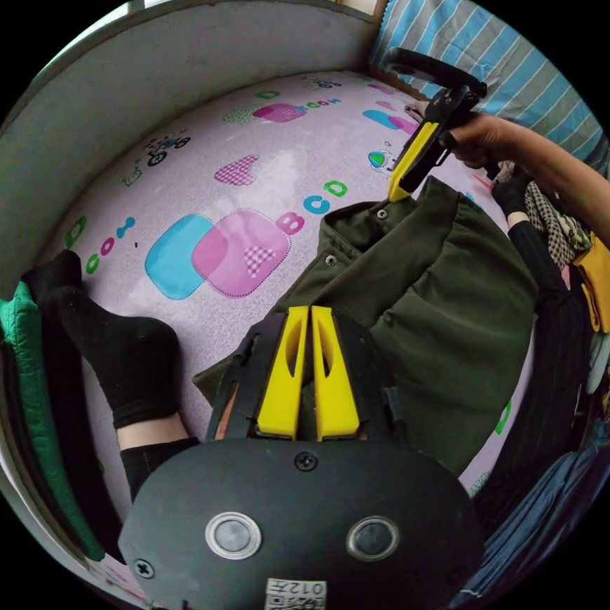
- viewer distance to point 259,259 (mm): 288
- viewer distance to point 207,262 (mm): 281
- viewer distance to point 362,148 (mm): 380
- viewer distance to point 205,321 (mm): 261
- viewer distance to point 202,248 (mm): 286
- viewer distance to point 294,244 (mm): 297
